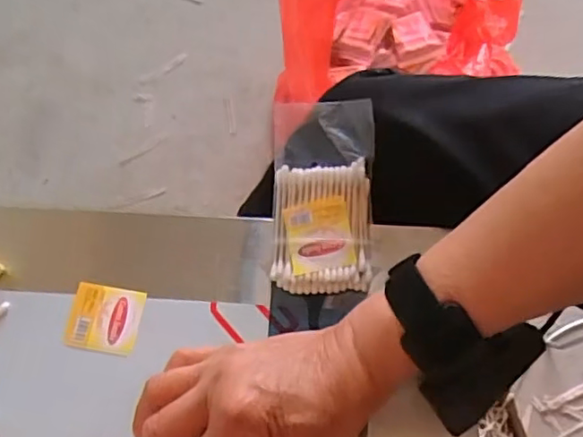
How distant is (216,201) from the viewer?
930mm

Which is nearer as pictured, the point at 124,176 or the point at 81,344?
the point at 81,344

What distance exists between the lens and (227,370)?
1.011 ft

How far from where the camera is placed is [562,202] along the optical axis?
271 mm

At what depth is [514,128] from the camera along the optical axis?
36.7cm

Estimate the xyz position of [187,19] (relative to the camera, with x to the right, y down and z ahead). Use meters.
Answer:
(-0.179, -0.343, 1.027)

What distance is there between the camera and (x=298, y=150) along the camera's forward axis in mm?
385

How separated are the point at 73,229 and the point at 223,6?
75.3cm

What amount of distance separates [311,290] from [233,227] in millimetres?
67

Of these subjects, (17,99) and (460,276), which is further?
(17,99)

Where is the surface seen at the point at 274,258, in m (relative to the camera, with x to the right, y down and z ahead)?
(-0.011, 0.025, 0.374)

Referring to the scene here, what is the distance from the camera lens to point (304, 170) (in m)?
0.383

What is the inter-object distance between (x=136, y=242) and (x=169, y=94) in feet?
2.091

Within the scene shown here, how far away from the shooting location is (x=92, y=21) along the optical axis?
1018 mm

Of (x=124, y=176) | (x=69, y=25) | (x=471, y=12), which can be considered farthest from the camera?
(x=69, y=25)

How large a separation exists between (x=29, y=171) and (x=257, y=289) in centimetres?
69.6

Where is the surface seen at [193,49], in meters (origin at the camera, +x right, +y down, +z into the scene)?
(-0.166, -0.288, 1.019)

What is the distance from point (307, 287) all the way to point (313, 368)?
68mm

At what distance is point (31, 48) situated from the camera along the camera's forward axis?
1.010 meters

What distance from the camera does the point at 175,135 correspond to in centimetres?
94.2

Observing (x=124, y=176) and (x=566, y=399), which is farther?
(x=124, y=176)

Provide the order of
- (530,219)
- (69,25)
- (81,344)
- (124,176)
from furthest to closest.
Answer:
(69,25) → (124,176) → (81,344) → (530,219)
